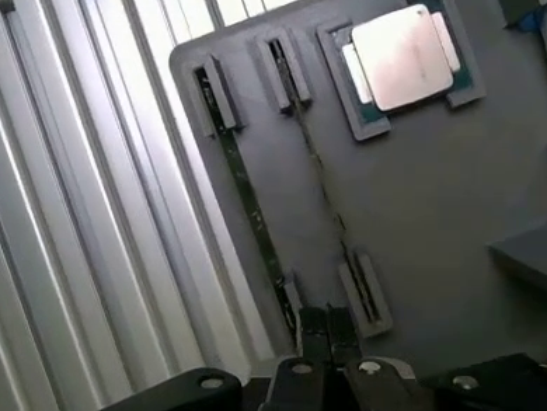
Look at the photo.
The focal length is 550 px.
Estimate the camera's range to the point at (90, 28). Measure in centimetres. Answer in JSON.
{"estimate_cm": 28}
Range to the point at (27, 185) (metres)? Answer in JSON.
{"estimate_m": 0.28}
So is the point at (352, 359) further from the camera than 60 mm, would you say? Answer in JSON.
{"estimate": true}
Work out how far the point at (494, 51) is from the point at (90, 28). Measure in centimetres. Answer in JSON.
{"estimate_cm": 20}
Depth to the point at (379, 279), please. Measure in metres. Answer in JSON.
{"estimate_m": 0.27}
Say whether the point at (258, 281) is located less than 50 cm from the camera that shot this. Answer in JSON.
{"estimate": true}
